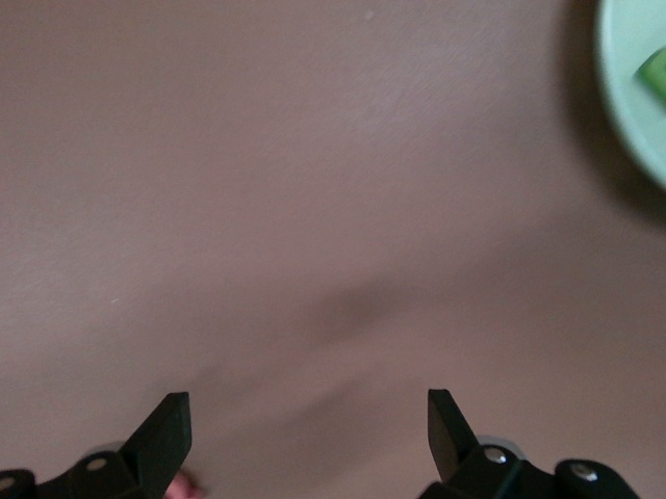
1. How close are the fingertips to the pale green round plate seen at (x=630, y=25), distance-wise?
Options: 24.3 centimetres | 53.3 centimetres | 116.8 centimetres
24.3 centimetres
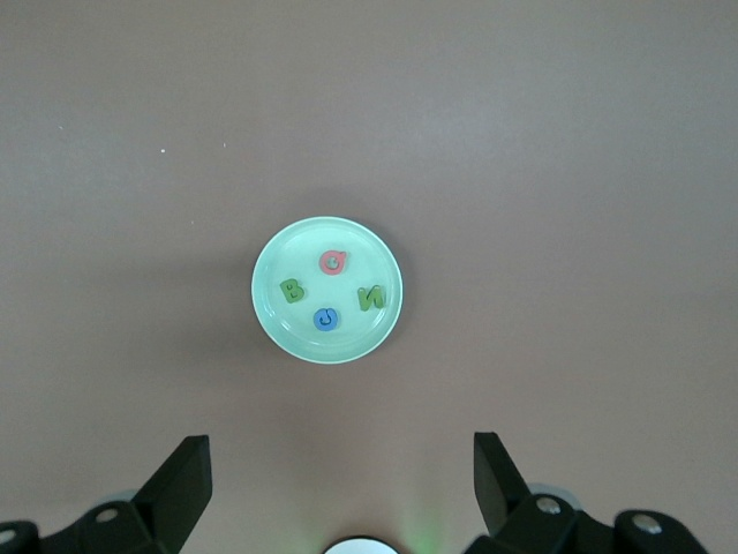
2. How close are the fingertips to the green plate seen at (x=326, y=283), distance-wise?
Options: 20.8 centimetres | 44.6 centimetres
44.6 centimetres
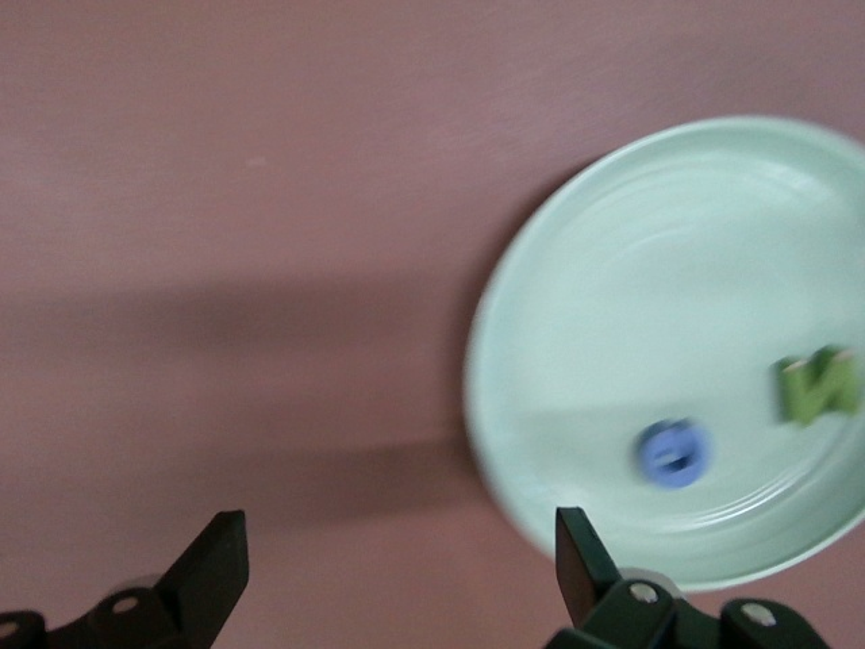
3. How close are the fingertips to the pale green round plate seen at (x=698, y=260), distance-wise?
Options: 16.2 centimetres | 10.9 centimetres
16.2 centimetres
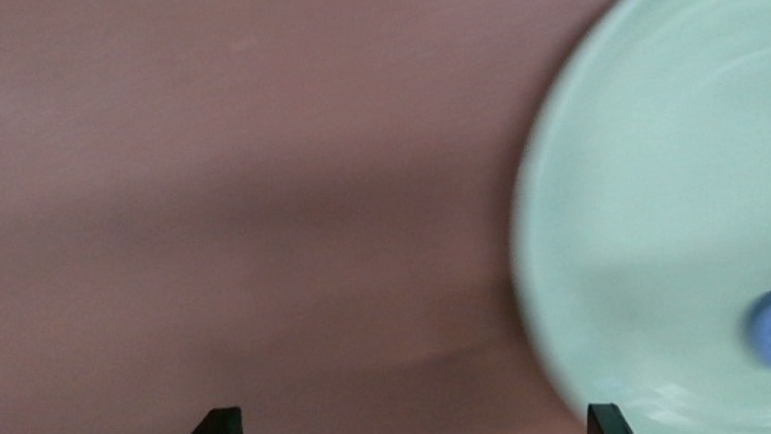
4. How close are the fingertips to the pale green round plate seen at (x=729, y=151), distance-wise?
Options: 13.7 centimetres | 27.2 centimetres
13.7 centimetres
